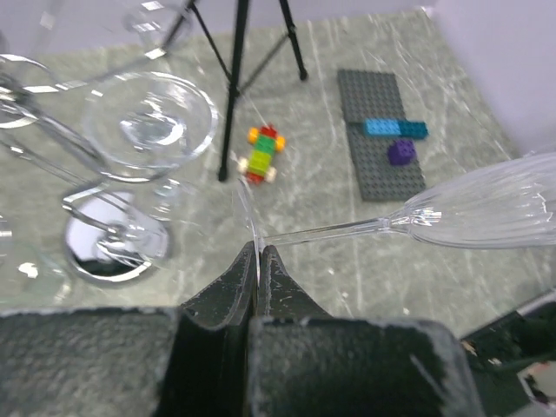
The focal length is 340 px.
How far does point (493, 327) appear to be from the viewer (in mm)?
567

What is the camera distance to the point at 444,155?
687mm

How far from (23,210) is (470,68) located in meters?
0.95

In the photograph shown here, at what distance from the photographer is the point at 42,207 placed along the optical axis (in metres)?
0.50

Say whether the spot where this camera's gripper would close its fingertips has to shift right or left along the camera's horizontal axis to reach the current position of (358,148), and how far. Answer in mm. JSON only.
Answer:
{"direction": "right", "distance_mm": 157}

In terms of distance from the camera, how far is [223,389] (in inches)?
2.44

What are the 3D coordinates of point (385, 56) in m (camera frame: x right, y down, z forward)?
(0.244, -0.346, 0.760)

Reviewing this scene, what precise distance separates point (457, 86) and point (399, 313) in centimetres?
54.8

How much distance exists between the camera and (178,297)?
49.1 cm

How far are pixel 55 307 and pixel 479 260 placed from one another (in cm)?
68.9

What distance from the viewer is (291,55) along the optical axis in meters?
0.70

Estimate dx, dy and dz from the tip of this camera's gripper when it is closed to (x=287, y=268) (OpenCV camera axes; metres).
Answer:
(0.022, 0.074, 0.389)

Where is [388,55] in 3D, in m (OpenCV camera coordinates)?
(0.253, -0.352, 0.764)

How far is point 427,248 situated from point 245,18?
18.49 inches

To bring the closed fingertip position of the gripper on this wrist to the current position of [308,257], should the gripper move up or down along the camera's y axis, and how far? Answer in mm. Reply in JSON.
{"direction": "down", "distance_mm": 58}

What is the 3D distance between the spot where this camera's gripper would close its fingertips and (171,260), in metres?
0.39

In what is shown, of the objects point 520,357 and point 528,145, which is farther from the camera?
point 528,145

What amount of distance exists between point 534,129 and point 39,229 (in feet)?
3.11

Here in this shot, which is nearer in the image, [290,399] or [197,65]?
[290,399]

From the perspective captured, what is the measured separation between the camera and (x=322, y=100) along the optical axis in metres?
0.68

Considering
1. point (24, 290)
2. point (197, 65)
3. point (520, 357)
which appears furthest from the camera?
point (197, 65)

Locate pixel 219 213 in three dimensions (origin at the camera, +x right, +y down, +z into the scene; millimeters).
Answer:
(-93, 4, 550)

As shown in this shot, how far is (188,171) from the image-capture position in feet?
1.85

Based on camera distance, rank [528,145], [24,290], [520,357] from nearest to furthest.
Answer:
[24,290] < [520,357] < [528,145]

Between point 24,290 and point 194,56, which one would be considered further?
point 194,56

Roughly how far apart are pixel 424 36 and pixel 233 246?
0.70 m

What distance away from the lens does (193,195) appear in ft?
1.81
